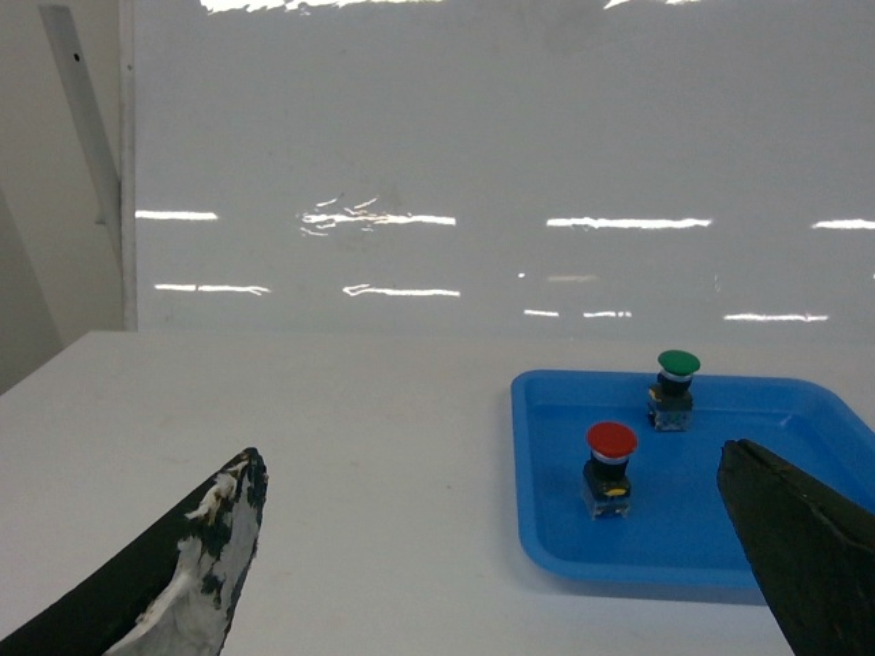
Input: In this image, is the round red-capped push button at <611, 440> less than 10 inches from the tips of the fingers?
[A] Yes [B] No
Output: B
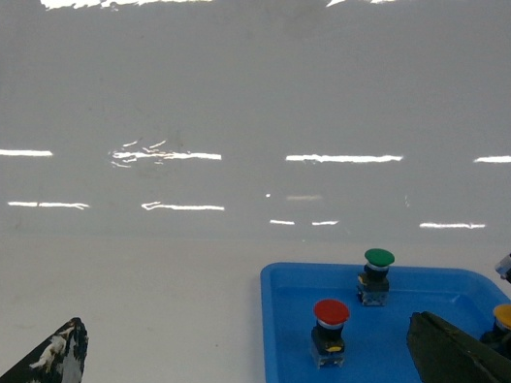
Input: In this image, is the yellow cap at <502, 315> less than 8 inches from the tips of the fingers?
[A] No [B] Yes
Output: A
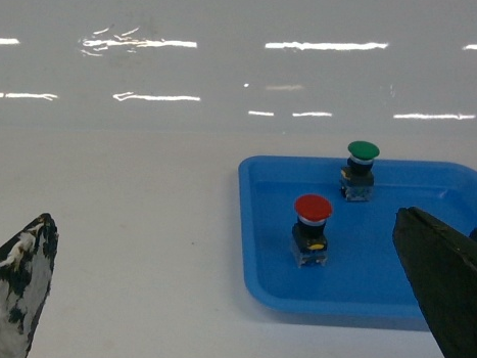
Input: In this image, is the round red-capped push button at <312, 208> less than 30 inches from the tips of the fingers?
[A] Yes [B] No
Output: A
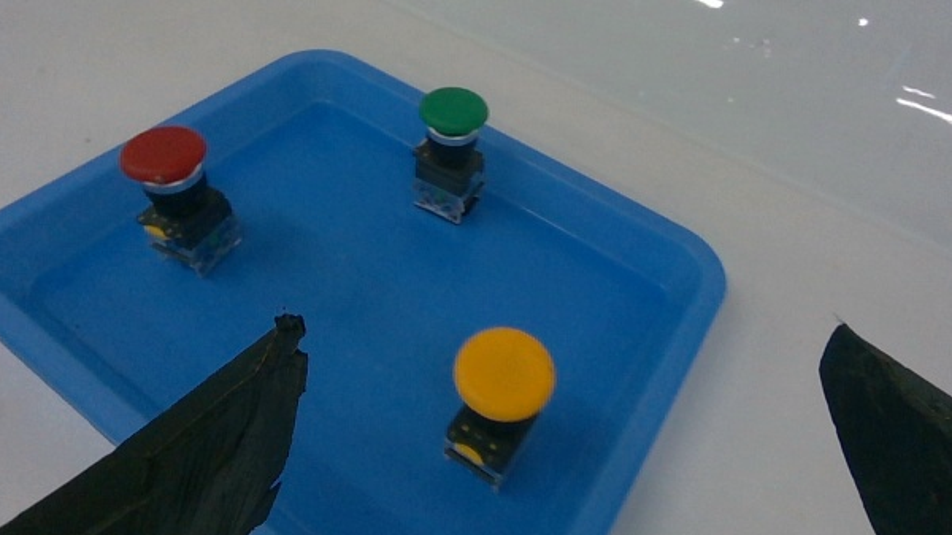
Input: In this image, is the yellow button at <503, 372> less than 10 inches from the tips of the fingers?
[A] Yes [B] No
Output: A
